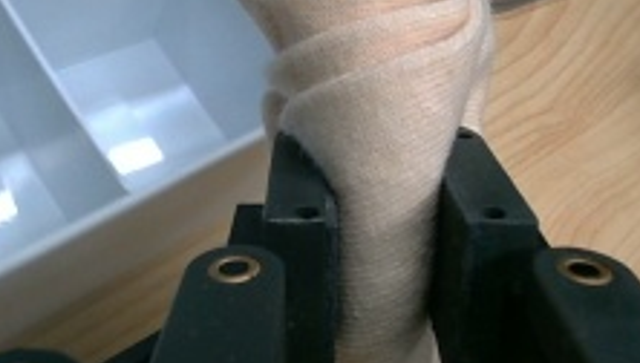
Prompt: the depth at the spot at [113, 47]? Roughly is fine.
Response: About 0.22 metres from the camera.

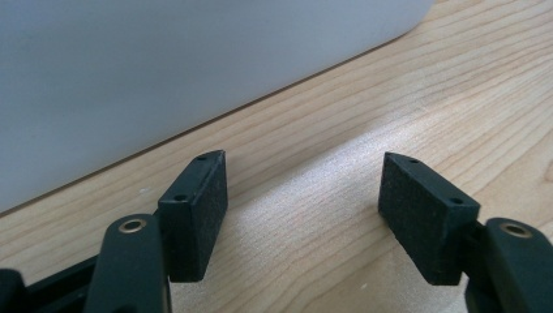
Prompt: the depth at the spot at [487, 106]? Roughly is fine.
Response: About 0.13 metres from the camera.

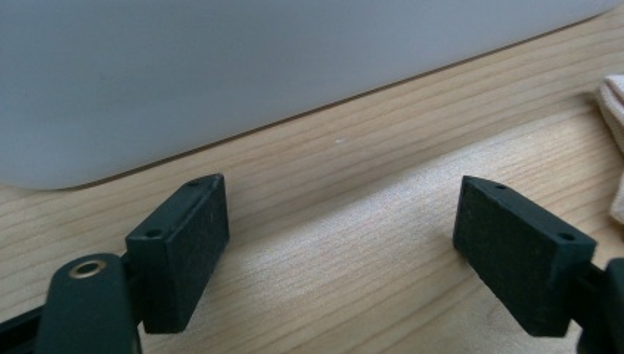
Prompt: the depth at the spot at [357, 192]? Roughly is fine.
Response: About 0.11 metres from the camera.

